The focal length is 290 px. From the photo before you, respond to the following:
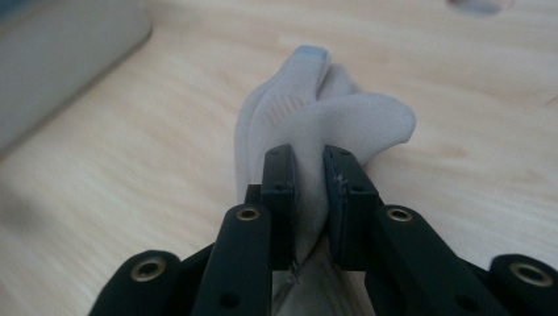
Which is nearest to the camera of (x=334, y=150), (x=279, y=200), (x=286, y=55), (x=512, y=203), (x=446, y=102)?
(x=279, y=200)

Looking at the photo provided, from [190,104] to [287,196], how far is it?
17.1 cm

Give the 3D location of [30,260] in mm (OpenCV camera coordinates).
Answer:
(-148, 61, 170)

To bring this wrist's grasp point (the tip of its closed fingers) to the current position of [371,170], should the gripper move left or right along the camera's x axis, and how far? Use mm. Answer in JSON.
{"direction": "right", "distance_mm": 46}

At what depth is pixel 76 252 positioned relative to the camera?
0.168m

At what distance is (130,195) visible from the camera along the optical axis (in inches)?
7.28

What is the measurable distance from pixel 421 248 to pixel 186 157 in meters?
0.165

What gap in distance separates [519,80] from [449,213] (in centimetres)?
11.5

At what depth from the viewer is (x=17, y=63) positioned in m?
0.207

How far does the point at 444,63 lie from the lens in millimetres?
207

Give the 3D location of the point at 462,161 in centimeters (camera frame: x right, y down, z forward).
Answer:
(10.5, 0.1, 16.2)

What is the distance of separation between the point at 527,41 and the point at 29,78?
37.2cm

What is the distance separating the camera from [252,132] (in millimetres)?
167

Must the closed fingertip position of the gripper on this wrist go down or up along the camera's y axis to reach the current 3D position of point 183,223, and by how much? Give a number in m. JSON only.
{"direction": "down", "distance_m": 0.030}

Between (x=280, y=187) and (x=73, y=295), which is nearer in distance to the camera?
(x=280, y=187)

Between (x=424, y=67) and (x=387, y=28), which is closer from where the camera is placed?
(x=424, y=67)

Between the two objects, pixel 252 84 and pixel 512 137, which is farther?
pixel 252 84

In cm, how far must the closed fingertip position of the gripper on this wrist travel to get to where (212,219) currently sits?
7.6

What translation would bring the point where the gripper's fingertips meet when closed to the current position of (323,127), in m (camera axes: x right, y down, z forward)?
(0.011, -0.023, 0.017)

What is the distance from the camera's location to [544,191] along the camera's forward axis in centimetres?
14.5

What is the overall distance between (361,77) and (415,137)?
0.211 feet

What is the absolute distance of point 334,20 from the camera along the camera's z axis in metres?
0.258

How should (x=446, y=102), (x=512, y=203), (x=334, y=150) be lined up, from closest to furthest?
(x=334, y=150)
(x=512, y=203)
(x=446, y=102)

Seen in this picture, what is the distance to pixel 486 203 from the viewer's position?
0.481 ft

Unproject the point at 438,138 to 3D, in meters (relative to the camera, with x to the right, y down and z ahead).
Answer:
(0.098, -0.012, 0.172)

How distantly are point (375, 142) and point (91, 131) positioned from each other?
216 mm

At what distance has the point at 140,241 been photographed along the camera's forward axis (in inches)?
6.52
